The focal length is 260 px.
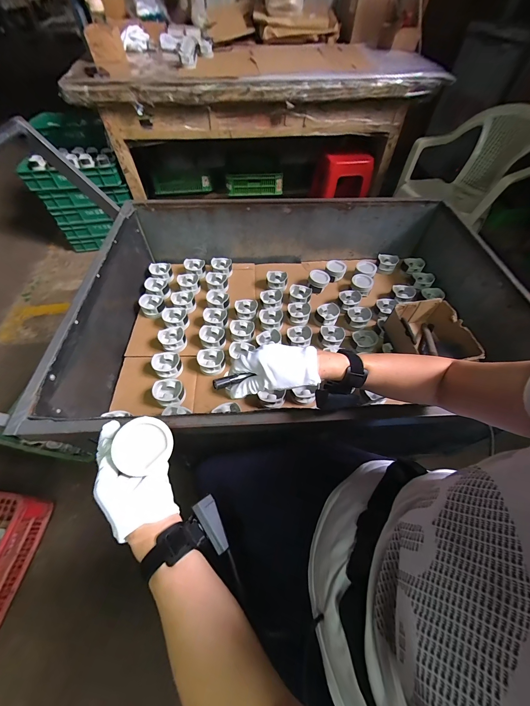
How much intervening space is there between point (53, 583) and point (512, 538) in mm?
1220

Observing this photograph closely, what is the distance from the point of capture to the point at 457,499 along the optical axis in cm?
23.4

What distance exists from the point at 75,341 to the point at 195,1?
196.4 centimetres

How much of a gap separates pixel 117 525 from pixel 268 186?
6.525 ft

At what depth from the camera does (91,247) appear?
168.5 cm

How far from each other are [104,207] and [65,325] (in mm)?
494

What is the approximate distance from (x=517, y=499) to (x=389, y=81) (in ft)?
5.97

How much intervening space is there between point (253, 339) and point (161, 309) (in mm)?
326

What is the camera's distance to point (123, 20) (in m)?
1.29

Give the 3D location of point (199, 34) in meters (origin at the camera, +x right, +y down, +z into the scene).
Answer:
(-0.347, -1.692, 1.391)

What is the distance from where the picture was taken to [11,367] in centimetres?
116.6

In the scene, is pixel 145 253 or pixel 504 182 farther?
pixel 504 182

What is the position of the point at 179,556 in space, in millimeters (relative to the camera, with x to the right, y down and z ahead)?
(-97, 231, 296)

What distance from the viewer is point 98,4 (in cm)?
118.0

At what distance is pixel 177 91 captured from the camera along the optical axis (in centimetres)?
113.6

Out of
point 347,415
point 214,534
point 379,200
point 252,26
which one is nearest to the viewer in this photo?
point 214,534

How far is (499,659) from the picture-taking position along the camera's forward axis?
0.520 feet

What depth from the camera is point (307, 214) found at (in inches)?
35.55

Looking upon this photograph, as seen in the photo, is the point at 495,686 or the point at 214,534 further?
the point at 214,534

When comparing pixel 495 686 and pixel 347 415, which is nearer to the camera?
pixel 495 686

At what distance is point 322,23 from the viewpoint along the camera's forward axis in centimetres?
140.8

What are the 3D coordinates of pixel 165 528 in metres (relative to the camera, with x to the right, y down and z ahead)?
(-0.121, 0.215, 0.319)

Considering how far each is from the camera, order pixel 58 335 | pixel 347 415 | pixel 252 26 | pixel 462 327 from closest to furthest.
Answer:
pixel 347 415, pixel 58 335, pixel 462 327, pixel 252 26
